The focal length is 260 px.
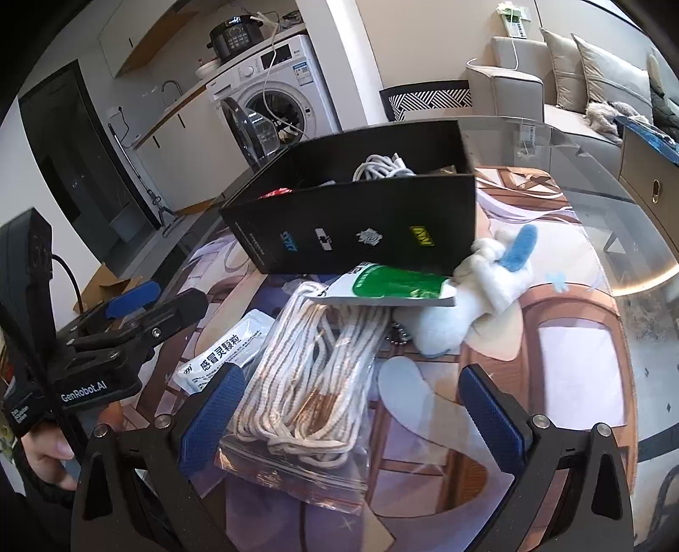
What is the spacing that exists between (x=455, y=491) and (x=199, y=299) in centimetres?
16.6

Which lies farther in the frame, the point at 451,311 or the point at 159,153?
the point at 159,153

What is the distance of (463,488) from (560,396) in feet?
0.223

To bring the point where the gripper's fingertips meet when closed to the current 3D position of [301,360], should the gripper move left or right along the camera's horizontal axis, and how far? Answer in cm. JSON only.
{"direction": "left", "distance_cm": 2.6}

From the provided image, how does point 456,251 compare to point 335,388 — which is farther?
point 456,251

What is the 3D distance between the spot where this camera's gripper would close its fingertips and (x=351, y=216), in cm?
8.4

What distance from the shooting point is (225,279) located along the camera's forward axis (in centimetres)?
24.3

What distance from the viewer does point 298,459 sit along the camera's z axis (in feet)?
0.362

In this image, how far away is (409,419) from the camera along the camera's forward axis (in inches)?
4.60

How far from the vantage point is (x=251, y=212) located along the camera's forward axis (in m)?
0.167

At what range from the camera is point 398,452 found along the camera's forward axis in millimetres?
107

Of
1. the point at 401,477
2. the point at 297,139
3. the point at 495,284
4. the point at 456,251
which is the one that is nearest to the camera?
the point at 401,477

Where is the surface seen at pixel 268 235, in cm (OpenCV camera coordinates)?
(-6.1, -4.3, 18.1)

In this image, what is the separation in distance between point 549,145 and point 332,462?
0.567 m

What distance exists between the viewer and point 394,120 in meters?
1.325

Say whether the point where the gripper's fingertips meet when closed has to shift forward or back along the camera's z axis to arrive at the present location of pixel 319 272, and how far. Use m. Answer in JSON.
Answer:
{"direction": "forward", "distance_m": 0.071}

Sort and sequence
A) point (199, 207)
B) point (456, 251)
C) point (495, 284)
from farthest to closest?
point (199, 207), point (456, 251), point (495, 284)

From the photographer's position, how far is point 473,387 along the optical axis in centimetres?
9.4

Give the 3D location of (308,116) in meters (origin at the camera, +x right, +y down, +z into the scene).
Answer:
(-0.200, -0.811, 0.978)

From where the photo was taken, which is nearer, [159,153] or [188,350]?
[188,350]

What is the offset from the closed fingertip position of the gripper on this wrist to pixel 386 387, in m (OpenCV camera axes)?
(0.017, 0.013, 0.003)

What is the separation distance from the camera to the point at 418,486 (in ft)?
0.306

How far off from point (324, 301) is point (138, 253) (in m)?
2.440

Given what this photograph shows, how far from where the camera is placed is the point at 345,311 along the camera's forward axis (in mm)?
138

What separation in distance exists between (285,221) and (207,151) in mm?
1732

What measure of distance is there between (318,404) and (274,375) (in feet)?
0.083

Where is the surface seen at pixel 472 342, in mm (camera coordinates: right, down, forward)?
(67, 27, 132)
